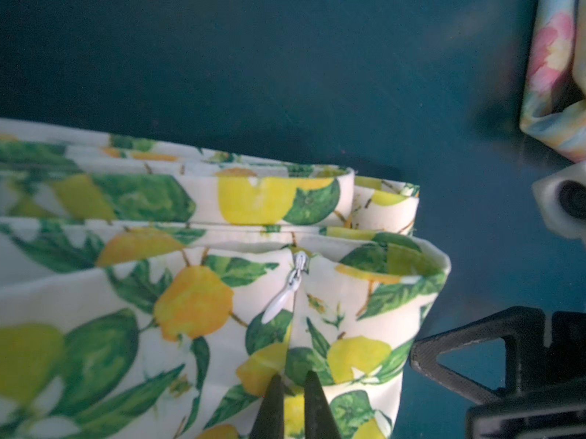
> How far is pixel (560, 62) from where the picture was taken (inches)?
6.2 inches
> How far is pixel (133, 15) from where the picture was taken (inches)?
2.6 inches
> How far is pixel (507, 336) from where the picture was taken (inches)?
5.8 inches
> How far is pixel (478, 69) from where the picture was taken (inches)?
5.7 inches
